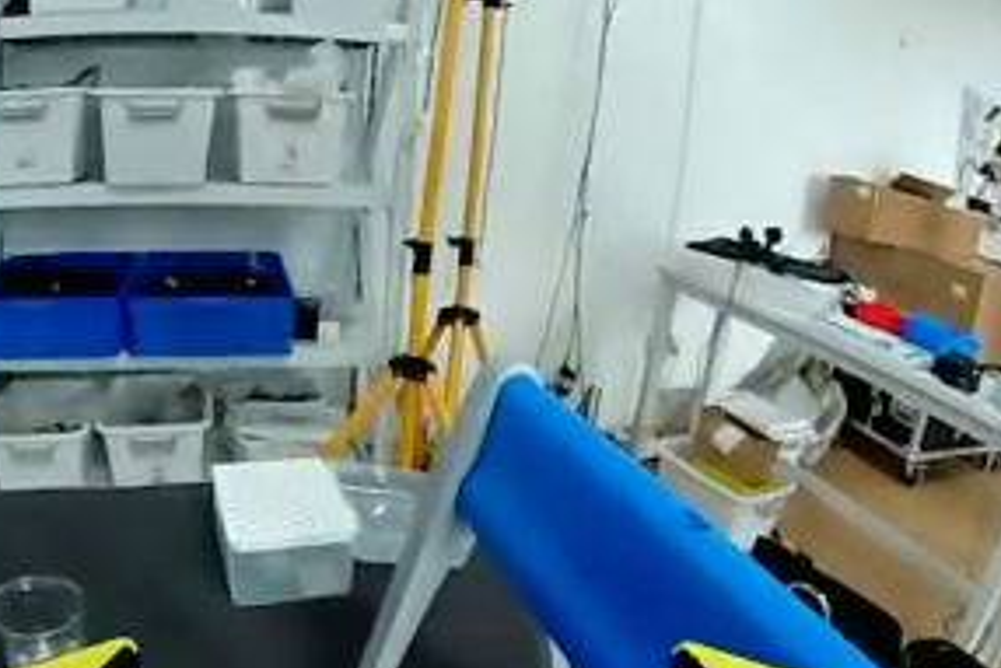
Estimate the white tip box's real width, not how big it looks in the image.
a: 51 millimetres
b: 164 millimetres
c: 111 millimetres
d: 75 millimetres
c
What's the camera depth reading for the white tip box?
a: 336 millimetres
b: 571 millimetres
b
